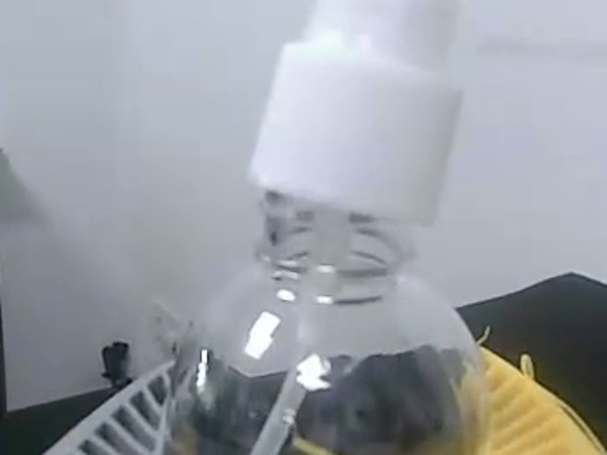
The spot at column 83, row 314 sits 6 feet from the camera.
From the lens, the spot at column 166, row 297 is about 5 feet away.
The spot at column 269, row 24 sits 4 feet from the camera.
